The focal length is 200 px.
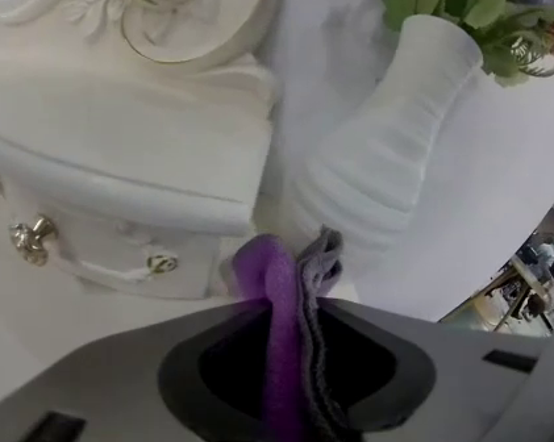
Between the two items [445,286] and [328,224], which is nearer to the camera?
[328,224]

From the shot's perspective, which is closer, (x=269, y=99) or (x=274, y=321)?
(x=274, y=321)

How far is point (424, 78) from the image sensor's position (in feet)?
0.26

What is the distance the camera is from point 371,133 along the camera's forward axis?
0.340 feet

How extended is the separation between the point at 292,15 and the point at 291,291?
217 mm

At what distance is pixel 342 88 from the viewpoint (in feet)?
0.51

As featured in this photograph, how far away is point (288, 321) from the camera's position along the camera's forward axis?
0.09 meters

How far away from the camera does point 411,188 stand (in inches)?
4.47

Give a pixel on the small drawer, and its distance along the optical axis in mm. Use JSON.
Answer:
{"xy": [120, 254], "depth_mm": 76}

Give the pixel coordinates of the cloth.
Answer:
[283, 367]

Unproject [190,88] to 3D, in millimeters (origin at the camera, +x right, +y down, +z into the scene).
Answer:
(-70, -101, 129)

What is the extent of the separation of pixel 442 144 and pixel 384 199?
0.17 m

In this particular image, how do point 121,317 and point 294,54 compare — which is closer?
point 121,317

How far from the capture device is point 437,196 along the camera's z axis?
22.7cm

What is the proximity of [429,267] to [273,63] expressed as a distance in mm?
424

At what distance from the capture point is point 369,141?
0.344 feet

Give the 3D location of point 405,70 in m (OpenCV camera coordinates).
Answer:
(0.077, -0.089, 0.084)

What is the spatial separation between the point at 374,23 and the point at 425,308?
609mm

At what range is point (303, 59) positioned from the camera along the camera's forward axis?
5.68 inches
